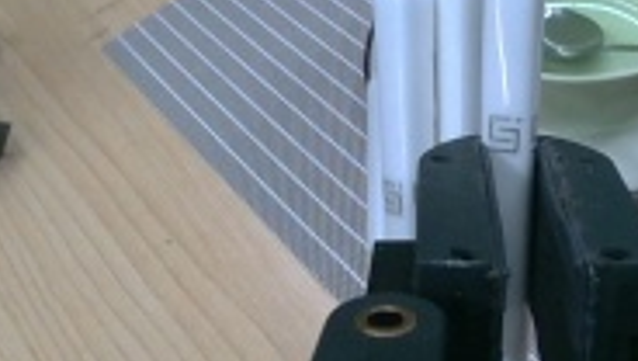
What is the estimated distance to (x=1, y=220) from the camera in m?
0.41

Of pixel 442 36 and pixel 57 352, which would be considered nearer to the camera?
pixel 442 36

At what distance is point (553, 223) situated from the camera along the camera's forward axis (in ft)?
0.28

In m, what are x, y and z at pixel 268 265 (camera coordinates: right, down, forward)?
(-0.020, 0.037, 0.342)

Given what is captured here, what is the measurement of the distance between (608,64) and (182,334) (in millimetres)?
217

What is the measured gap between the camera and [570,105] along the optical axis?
0.899 ft

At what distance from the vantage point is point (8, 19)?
1.668 feet

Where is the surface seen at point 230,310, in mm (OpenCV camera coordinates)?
(-36, 55, 335)

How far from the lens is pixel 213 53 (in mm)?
434

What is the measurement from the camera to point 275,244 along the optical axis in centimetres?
34.7

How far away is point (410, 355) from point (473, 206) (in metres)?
0.02

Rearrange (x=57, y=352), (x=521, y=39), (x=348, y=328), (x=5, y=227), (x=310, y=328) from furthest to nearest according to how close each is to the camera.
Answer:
(x=5, y=227)
(x=57, y=352)
(x=310, y=328)
(x=521, y=39)
(x=348, y=328)

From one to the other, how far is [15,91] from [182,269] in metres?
0.18

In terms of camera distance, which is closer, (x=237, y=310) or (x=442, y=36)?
(x=442, y=36)

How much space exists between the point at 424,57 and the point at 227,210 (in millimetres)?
279

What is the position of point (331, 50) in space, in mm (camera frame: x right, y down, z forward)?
(8, -70, 409)

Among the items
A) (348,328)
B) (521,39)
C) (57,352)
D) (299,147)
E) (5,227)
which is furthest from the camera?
(5,227)

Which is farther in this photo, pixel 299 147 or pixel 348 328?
pixel 299 147

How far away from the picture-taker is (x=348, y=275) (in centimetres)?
32.6

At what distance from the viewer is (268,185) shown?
0.37 metres

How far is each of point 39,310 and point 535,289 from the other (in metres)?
0.31

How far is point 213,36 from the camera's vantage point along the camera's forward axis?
0.44 meters
